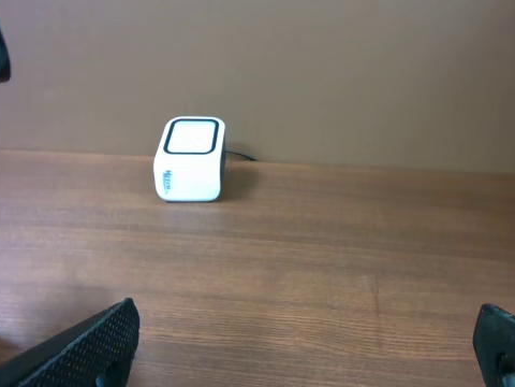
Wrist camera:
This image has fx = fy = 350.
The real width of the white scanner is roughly 93 millimeters.
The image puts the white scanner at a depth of 479 millimeters.
